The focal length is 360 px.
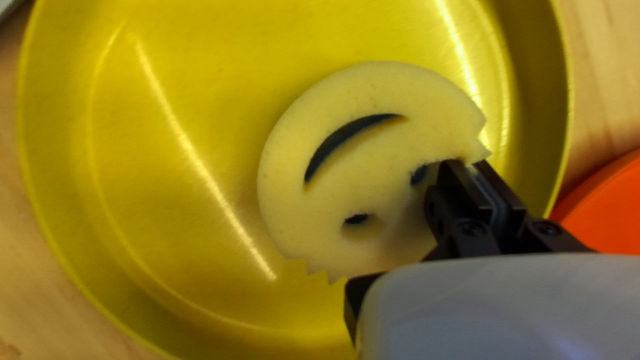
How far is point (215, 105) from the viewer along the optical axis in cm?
17.4

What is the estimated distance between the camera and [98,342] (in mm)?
202

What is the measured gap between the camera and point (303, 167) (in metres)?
0.15

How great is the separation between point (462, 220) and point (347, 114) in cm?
5.9

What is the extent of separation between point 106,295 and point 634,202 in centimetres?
29.7

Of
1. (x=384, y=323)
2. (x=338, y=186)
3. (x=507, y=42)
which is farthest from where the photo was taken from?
(x=507, y=42)

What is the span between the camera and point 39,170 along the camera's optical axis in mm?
158

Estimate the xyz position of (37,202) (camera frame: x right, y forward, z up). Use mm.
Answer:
(-126, 158, -6)

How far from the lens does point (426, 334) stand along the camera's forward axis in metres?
0.07

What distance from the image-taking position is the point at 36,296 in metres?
0.19

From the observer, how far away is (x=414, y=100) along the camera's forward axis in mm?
138

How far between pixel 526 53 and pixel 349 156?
0.11m

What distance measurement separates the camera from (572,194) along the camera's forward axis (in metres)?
0.20

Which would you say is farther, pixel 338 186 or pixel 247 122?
pixel 247 122

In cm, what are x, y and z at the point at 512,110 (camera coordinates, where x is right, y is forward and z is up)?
(10.2, 18.8, 4.1)

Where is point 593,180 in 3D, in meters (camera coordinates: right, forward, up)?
(0.149, 0.193, 0.004)

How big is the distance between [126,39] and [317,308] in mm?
170

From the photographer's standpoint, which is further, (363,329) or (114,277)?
(114,277)

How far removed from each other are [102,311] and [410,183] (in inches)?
6.22

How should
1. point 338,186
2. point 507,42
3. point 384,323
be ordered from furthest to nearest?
point 507,42 → point 338,186 → point 384,323

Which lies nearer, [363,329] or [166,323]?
[363,329]

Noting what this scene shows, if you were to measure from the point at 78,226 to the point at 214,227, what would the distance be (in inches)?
2.48

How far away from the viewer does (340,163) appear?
0.487 feet
